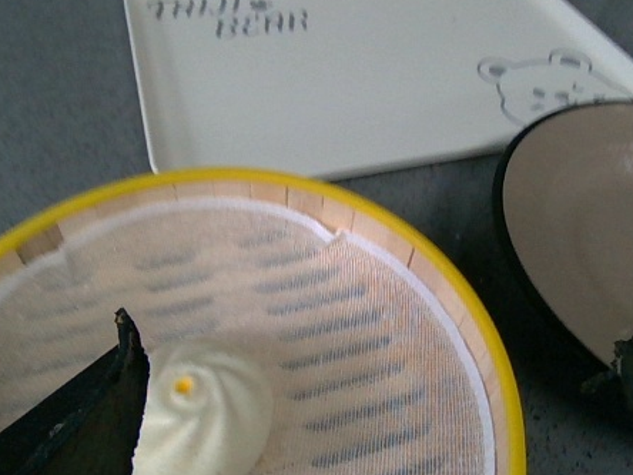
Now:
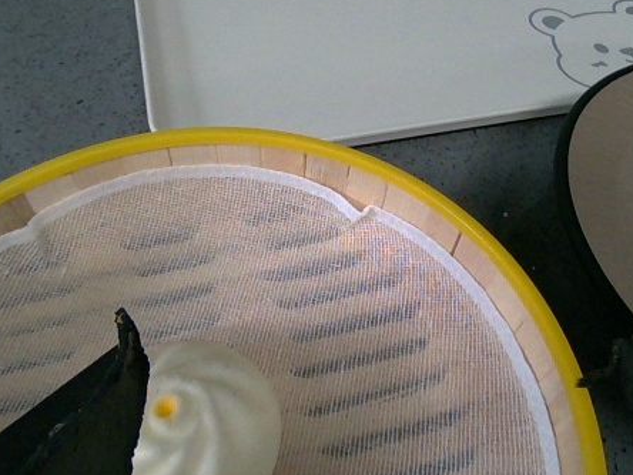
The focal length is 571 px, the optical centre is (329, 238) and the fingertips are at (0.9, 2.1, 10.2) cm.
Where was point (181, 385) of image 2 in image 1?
[195, 369]
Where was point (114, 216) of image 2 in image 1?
[129, 242]
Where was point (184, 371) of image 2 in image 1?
[196, 359]
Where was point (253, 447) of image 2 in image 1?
[252, 418]
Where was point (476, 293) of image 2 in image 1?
[428, 297]
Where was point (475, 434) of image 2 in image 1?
[429, 410]
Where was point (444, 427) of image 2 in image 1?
[404, 405]
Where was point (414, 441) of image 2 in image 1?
[380, 417]
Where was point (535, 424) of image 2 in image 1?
[475, 398]
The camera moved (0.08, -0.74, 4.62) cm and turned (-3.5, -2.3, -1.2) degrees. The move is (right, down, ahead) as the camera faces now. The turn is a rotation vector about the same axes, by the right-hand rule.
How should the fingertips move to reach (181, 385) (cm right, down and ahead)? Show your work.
Same point in image 1: (195, 369)
Lens distortion: small
Corrected for the turn = (195, 369) rotated by (3.5, 2.3, 1.2) degrees = (218, 329)
Disparity in y = 329 − 385 = -56 px
Pixels from centre = 329 − 238 = 91 px
Depth = (focal length × move down − pixels from centre × move ahead) / disparity = (571 × (-0.74) − 91 × 4.62) / (-56) = (-422.54 − 420.42) / (-56) = -842.96 / (-56) = 15.1 cm
Right of the camera = (x − centre x) × depth / focal length = (181 − 329) × 15.1 / 571 = -3.9 cm
Down from the camera = (y − centre y) × depth / focal length = (385 − 238) × 15.1 / 571 = 3.9 cm
Offset = (right, down, depth) − fingertips = (-3.9, 3.9, 15.1) − (0.9, 2.1, 10.2) = (-4.8, 1.8, 4.9) cm
Would the fingertips close on that exact spot? no
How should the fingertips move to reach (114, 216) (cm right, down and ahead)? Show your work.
Same point in image 1: (129, 242)
Lens distortion: small
Corrected for the turn = (129, 242) rotated by (3.5, 2.3, 1.2) degrees = (154, 203)
Disparity in x = 154 − 114 = 40 px
Pixels from centre = 154 − 329 = -175 px
Depth = (focal length × move right − pixels from centre × move ahead) / disparity = (571 × 0.08 − (-175) × 4.62) / 40 = (45.68 − (-808.5)) / 40 = 854.18 / 40 = 21.4 cm
Right of the camera = (x − centre x) × depth / focal length = (114 − 329) × 21.4 / 571 = -8.1 cm
Down from the camera = (y − centre y) × depth / focal length = (216 − 238) × 21.4 / 571 = -0.8 cm
Offset = (right, down, depth) − fingertips = (-8.1, -0.8, 21.4) − (0.9, 2.1, 10.2) = (-9.0, -2.9, 11.2) cm
Would the fingertips close on that exact spot? no
